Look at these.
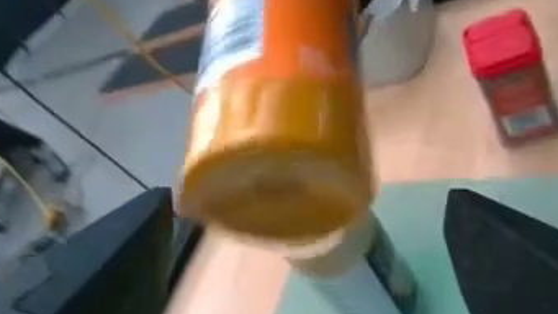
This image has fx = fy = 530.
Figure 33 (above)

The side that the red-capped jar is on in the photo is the right.
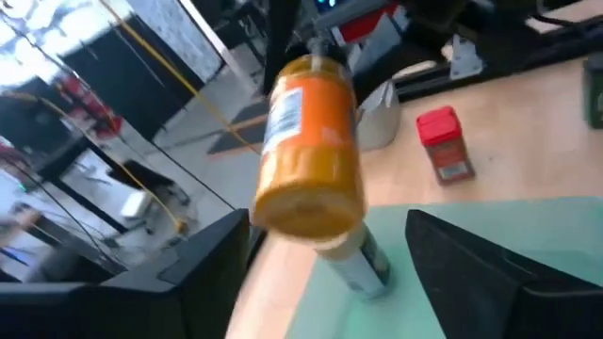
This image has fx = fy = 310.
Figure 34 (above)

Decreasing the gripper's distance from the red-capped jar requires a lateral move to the right.
